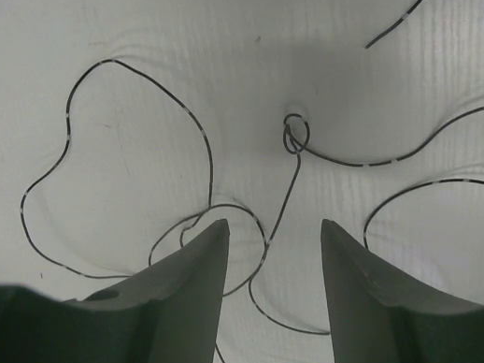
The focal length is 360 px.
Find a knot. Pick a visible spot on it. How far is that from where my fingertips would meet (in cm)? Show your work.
Where the fingertips would meet: at (274, 225), depth ≈ 14.9 cm
Knot: at (294, 147), depth ≈ 18.7 cm
Ahead = object depth - fingertip depth = 18.7 - 14.9 = 3.8 cm
Right of the fingertips ≈ 1.0 cm
Down from the fingertips ≈ -3.6 cm
Distance = √(ahead² + right² + down²) = √(3.8² + 1.0² + (-3.6)²) = 5.3 cm
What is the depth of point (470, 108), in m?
0.17
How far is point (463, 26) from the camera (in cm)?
15.5
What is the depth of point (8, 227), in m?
0.26
